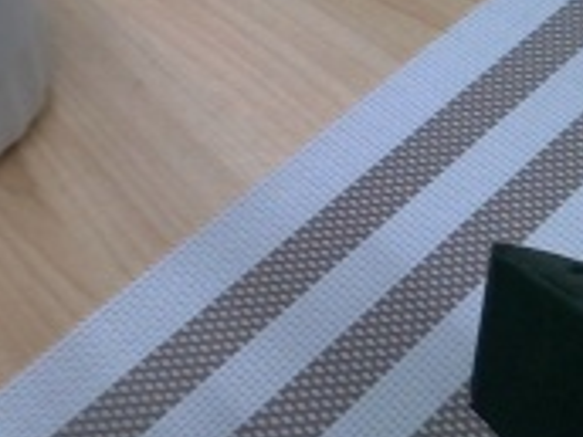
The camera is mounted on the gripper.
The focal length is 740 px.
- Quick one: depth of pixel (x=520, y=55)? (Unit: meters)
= 0.196
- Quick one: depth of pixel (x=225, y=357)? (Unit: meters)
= 0.149
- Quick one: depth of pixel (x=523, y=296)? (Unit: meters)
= 0.093
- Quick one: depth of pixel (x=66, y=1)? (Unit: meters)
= 0.190
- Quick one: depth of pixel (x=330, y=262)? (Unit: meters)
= 0.162
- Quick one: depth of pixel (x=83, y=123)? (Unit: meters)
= 0.172
